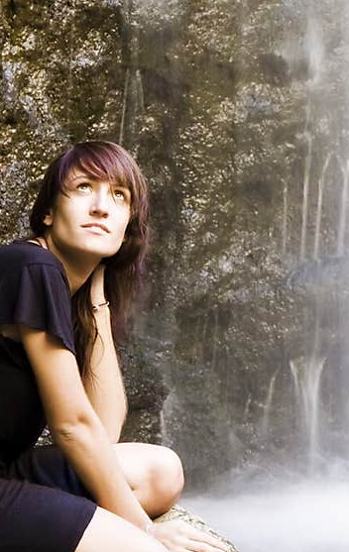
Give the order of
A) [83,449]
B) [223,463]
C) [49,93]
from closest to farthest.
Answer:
[83,449]
[49,93]
[223,463]

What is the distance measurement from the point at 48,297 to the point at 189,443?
15.1 ft

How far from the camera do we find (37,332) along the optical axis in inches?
102

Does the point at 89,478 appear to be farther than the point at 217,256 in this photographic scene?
No

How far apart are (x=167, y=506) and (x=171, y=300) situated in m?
4.00

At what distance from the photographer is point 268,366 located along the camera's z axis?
7.38 metres

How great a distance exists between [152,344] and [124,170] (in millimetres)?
4247

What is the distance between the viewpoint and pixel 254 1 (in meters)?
7.13

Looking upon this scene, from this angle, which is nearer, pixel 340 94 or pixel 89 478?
pixel 89 478

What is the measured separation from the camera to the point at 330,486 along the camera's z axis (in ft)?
23.0

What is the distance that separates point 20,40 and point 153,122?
4.24 feet

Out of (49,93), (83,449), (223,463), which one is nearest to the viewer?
(83,449)

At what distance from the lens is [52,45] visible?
597 cm

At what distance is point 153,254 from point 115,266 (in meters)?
3.85

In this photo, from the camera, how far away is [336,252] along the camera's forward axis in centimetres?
749

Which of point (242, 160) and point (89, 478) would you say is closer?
point (89, 478)

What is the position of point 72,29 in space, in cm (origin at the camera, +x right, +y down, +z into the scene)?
(-54, -130, 617)

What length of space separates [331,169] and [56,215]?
15.7ft

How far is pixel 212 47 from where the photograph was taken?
23.0 ft

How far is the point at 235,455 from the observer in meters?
7.15

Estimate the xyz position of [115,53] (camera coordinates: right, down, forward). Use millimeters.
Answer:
(-328, -1237, 6484)

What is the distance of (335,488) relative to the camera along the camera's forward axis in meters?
6.97

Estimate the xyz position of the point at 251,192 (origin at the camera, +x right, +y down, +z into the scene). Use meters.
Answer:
(0.47, -0.51, 7.20)
